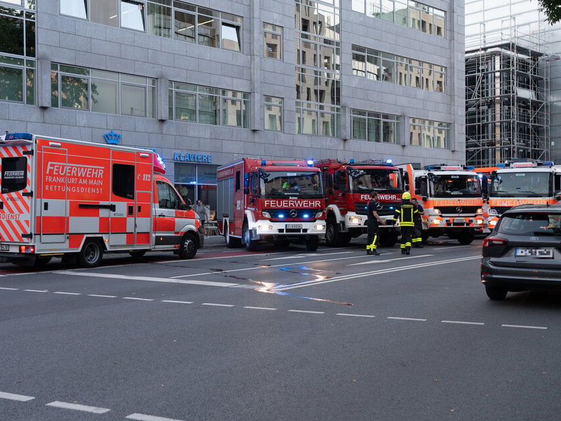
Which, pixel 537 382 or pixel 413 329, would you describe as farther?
pixel 413 329

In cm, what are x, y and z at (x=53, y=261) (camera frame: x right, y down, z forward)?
(-602, 136, 1718)

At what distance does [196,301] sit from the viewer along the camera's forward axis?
10.0 meters

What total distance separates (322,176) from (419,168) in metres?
3.97

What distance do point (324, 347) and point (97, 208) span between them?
9.92 meters

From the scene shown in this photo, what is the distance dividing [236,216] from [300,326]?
46.9 feet

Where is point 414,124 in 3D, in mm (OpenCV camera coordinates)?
(8715, -5589, 42451)

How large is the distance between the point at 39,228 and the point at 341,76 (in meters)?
26.7

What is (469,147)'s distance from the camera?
191 feet

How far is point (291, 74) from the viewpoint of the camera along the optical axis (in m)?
34.8

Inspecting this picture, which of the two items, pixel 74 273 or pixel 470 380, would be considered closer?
pixel 470 380

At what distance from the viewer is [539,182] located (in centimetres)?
2322

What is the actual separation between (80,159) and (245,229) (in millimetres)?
7203

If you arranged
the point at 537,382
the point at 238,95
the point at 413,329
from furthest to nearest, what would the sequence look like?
the point at 238,95 > the point at 413,329 > the point at 537,382

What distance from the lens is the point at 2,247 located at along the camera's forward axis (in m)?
14.4

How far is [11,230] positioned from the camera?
1424 cm

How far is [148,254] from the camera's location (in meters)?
20.5

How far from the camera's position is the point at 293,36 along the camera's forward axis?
35077mm

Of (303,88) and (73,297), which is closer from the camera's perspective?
(73,297)

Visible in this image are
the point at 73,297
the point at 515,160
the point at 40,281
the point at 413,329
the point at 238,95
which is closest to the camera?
the point at 413,329

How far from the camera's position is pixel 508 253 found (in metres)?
9.52

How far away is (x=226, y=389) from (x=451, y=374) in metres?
2.00

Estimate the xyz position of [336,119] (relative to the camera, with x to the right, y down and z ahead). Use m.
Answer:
(3.27, -5.29, 37.74)
